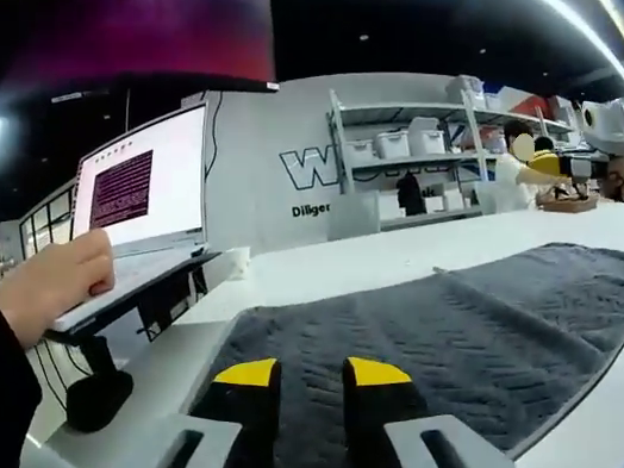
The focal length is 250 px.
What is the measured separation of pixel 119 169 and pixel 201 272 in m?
2.460

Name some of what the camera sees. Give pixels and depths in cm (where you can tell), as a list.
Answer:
- open laptop (144, 203): 33.4 cm
- dark grey towel (459, 334): 21.1 cm
- white table (378, 256)

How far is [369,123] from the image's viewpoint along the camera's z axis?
2620mm

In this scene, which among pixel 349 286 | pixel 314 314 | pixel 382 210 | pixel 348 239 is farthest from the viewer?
pixel 382 210

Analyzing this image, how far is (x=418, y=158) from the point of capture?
213.0 centimetres

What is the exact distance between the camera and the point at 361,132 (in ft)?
8.806

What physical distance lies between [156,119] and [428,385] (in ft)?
1.755

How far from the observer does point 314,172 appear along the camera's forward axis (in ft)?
9.208

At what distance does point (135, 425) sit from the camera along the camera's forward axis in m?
0.130

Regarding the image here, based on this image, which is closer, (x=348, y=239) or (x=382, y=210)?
(x=348, y=239)

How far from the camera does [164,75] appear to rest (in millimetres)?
321

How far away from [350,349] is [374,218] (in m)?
1.749

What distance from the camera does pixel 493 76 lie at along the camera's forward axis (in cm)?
255.5

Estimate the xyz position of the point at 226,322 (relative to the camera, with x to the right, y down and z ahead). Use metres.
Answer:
(-0.137, 0.140, 0.371)

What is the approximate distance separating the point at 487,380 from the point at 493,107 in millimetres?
3425

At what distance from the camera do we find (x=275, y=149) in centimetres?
274.9

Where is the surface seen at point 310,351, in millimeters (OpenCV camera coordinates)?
(-2, 123, 244)

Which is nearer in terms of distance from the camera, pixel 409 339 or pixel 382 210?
pixel 409 339
